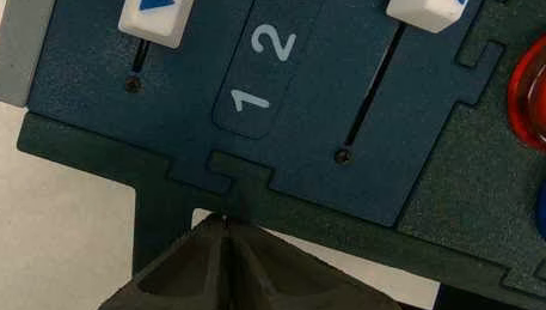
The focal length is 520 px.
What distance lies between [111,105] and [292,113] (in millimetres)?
44

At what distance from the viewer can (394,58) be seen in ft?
0.431

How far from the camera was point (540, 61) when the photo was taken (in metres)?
0.136

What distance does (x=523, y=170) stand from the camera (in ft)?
0.489

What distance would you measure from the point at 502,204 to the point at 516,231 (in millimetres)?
10

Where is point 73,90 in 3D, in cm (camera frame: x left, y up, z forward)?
(4.7, 1.5, 11.6)

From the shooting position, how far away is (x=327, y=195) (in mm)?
139

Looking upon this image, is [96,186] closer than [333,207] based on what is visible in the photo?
No

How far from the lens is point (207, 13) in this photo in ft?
0.386

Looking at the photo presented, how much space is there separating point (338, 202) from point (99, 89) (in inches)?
2.67

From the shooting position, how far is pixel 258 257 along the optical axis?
0.105 m

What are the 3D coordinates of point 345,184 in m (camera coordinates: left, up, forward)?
(-0.018, -0.008, 0.139)

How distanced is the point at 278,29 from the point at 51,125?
0.058 m

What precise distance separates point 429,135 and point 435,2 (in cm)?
3.8

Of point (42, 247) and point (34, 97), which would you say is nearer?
point (34, 97)

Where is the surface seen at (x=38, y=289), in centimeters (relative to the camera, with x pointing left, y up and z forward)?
(10.6, -6.1, 22.3)

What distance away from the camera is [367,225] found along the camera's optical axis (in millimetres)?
144

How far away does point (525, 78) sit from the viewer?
13.8 cm

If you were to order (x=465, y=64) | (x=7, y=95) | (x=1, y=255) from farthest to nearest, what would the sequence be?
(x=1, y=255)
(x=465, y=64)
(x=7, y=95)

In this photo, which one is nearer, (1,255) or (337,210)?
(337,210)

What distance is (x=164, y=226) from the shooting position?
132 millimetres

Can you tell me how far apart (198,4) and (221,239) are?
2.11 inches

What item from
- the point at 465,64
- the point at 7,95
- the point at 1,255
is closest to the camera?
the point at 7,95
